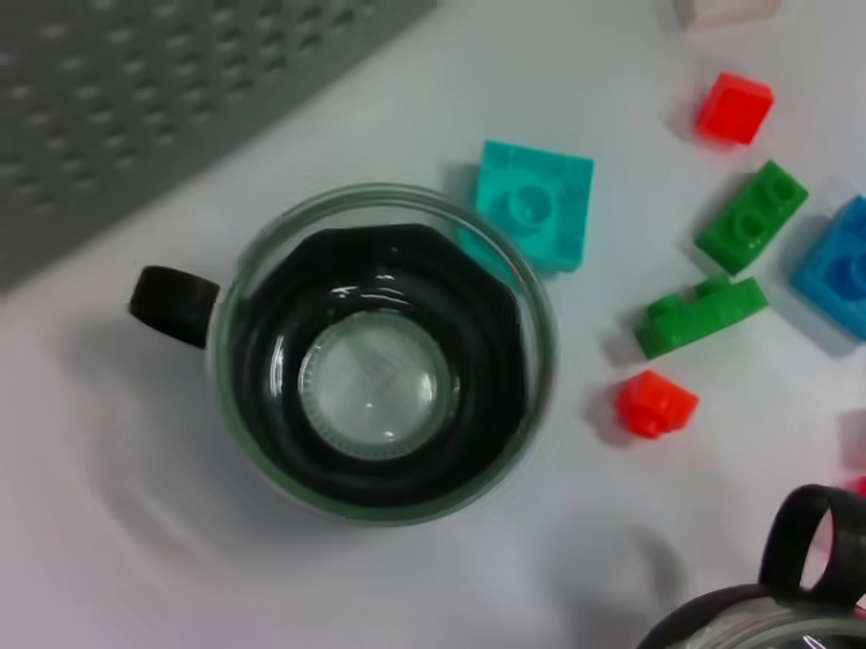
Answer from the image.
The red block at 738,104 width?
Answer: 1.7 centimeters.
